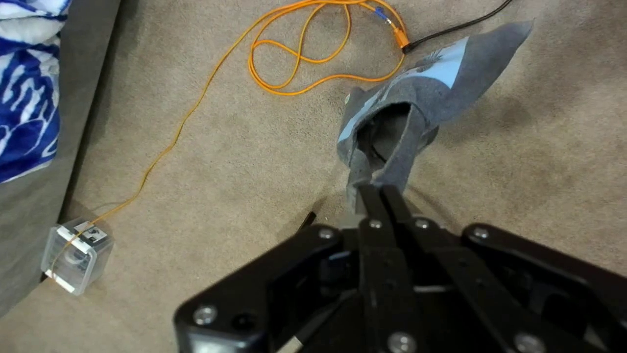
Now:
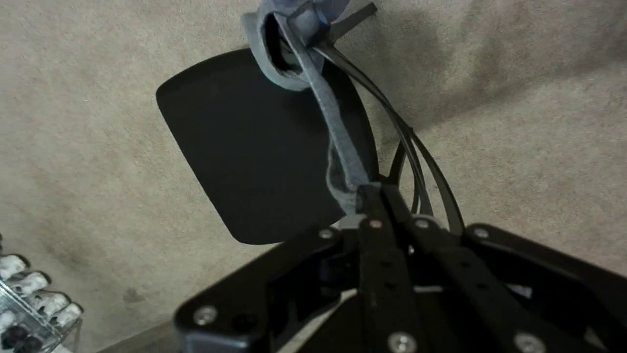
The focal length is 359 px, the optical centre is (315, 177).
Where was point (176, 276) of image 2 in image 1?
out of view
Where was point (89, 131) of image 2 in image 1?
hidden
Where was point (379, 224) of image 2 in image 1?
on the gripper
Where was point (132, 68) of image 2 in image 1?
[228, 244]
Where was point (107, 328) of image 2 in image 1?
out of view
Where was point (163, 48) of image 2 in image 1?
[249, 222]
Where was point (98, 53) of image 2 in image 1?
[201, 239]
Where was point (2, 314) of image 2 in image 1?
out of view
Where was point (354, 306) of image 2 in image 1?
on the gripper
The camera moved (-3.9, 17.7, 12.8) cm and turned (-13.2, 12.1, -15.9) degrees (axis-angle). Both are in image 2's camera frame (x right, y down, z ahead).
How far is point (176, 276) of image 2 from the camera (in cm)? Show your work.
In image 1: out of view, so can't triangulate
Depth ≈ 176.7 cm
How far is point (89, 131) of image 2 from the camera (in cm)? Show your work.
In image 1: hidden, so can't triangulate
Depth ≈ 145.1 cm
